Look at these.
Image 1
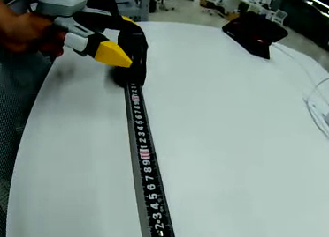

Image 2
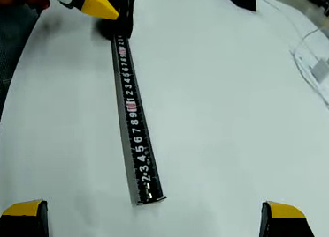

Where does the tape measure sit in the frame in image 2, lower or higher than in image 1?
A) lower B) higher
B) higher

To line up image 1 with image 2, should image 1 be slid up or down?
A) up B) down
A) up

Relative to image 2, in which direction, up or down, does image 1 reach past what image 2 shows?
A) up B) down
A) up

